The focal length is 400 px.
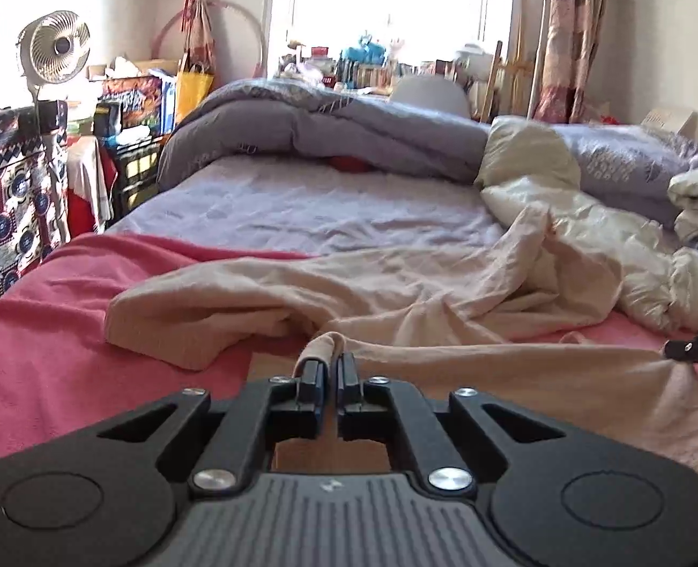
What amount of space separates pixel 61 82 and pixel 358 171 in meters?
1.007

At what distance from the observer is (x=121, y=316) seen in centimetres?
26.3

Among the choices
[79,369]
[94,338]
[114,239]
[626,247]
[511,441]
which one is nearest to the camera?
[511,441]

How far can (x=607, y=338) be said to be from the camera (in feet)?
1.278

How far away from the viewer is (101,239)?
1.284 ft

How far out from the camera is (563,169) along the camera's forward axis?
2.685ft

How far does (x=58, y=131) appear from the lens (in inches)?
40.94

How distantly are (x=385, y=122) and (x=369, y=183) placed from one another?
181 mm

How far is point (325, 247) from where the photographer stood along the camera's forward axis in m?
0.499

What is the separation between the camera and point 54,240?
117.6 cm

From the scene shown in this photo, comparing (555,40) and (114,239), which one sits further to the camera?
(555,40)

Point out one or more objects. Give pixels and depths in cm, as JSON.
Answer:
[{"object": "fan", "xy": [54, 46], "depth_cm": 80.1}, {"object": "peach-coloured garment", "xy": [387, 290], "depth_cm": 36.0}, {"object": "pink blanket", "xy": [38, 349], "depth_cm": 23.5}, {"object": "grey quilt", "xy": [322, 124], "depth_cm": 85.6}]

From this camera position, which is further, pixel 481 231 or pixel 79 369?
pixel 481 231

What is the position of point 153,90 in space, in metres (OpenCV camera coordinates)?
(-0.904, -0.888, 1.540)

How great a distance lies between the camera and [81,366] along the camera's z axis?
0.239m

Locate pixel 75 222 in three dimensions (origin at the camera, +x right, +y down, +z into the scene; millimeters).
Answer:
(-1068, -230, 1290)

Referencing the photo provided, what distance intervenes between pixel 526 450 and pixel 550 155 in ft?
3.077

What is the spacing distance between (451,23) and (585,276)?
2835 mm
